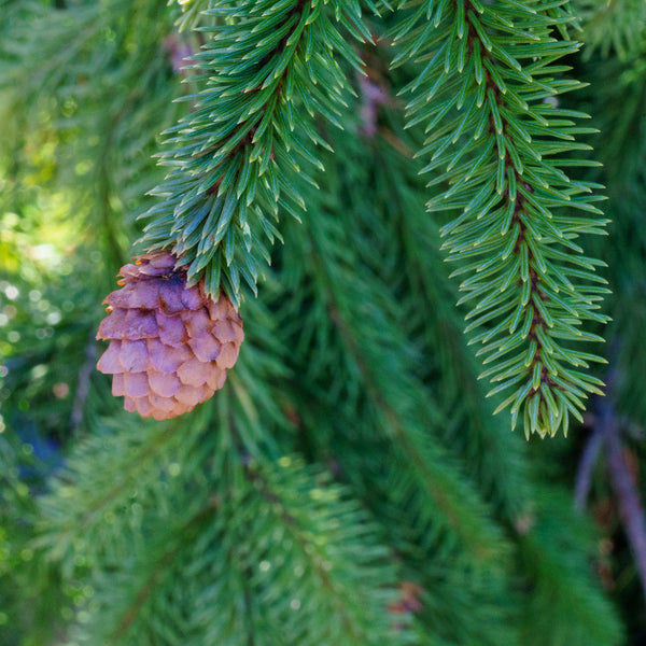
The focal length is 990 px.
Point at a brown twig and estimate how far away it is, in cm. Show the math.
Pixel: (586, 469)
Edges: (577, 510), (597, 429)
Span in pixels = √((597 − 577)² + (510 − 429)²) = 83 px
Physical span ≈ 4.2 cm
Distance = focal length × physical span / span in pixels = 990 × 4.2 / 83 = 50.1 cm
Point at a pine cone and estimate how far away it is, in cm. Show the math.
Pixel: (166, 338)
Edges: (153, 254), (179, 413)
Span in pixels = √((179 − 153)² + (413 − 254)²) = 161 px
Physical span ≈ 4.2 cm
Distance = focal length × physical span / span in pixels = 990 × 4.2 / 161 = 25.8 cm
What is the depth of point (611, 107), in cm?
37.6
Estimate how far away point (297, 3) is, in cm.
24.6
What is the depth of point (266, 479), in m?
0.344
